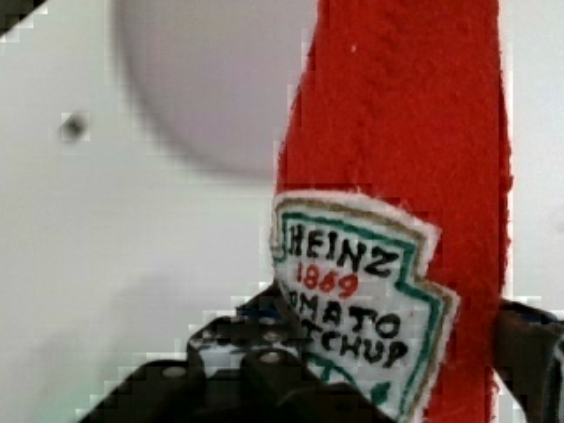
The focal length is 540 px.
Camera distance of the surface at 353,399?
8.7 cm
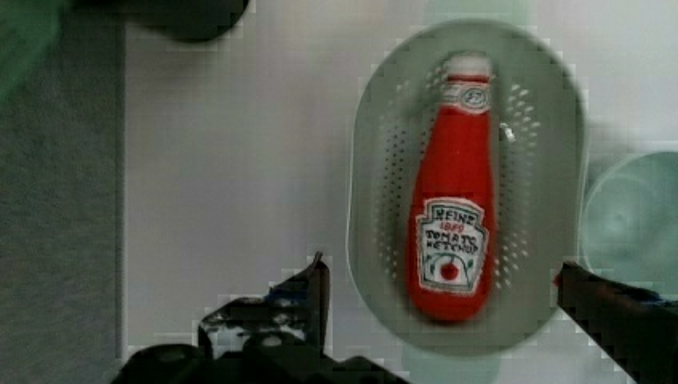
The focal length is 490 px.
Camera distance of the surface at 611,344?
14.2 cm
